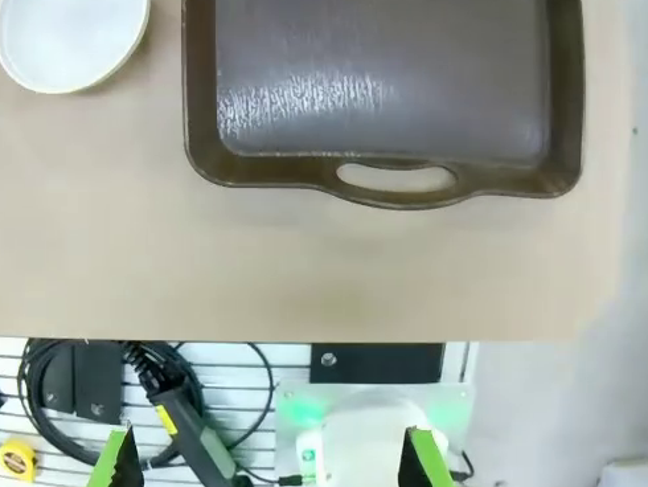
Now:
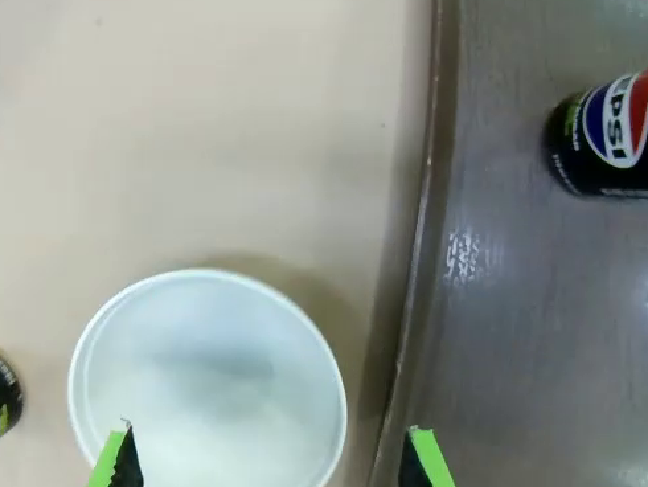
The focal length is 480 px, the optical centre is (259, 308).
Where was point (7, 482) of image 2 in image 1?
out of view
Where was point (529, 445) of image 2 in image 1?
[317, 32]
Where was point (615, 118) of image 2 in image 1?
out of view
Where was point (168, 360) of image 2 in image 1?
[60, 27]
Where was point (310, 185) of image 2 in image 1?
out of view
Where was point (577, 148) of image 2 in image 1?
out of view
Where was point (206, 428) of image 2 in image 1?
[86, 63]
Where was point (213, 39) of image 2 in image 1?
out of view
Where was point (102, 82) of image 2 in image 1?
out of view
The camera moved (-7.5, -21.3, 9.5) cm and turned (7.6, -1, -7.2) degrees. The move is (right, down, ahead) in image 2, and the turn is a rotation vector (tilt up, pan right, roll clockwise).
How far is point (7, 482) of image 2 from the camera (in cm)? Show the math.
In image 1: out of view, so can't triangulate
Depth ≈ 26.5 cm
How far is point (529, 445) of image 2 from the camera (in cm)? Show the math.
In image 1: (317, 32)
Lens distortion: too large to triangulate
Depth ≈ 21.6 cm
